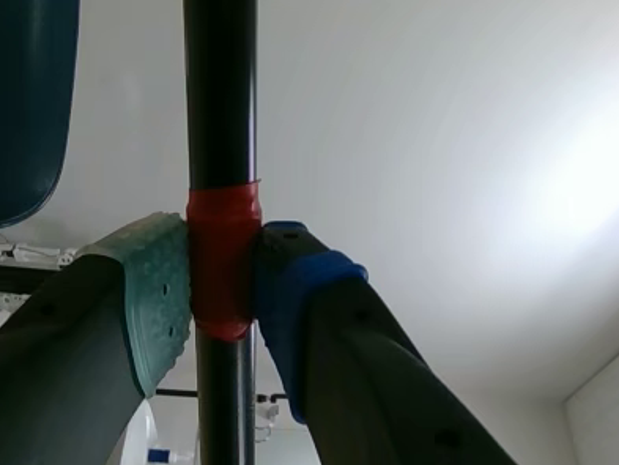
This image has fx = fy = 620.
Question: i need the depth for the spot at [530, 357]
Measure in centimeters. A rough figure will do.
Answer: 248 cm

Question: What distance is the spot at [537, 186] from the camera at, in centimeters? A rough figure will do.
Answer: 173 cm

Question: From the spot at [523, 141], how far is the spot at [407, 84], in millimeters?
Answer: 366 mm

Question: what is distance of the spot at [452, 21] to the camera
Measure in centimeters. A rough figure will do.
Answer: 133 cm

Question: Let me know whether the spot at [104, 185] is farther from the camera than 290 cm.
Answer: No

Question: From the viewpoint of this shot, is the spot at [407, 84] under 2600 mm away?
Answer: Yes

